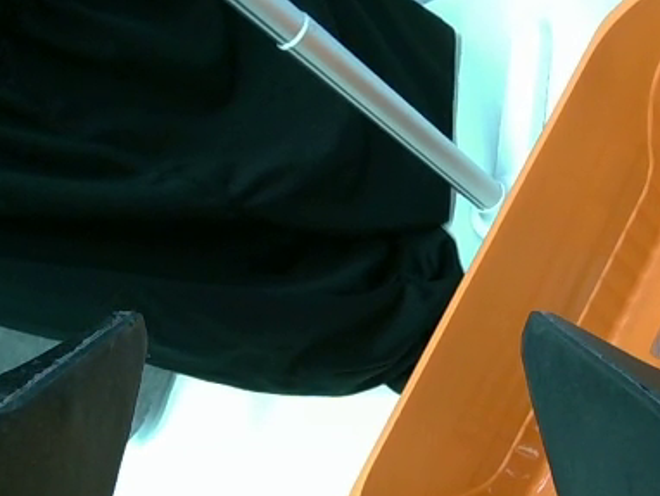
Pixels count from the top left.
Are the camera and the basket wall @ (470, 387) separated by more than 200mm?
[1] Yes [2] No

[1]

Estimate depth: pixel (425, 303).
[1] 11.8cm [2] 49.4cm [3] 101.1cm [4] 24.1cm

[2]

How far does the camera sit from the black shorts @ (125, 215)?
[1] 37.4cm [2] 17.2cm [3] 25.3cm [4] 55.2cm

[1]

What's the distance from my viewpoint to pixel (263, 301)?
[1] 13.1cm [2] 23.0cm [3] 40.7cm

[3]

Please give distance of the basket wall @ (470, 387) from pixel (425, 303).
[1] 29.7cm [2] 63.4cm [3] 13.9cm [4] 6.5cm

[3]

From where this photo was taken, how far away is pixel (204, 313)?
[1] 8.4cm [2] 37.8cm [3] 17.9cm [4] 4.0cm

[2]

